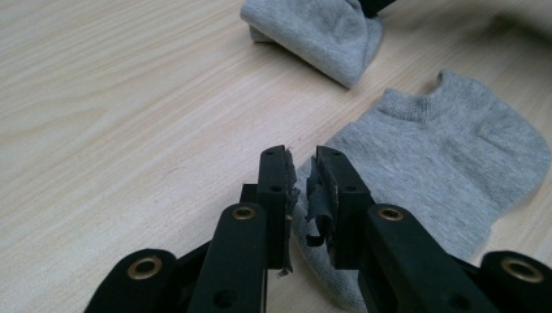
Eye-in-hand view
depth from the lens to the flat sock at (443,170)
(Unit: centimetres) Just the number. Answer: 13.9
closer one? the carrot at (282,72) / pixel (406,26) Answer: can't see any carrot
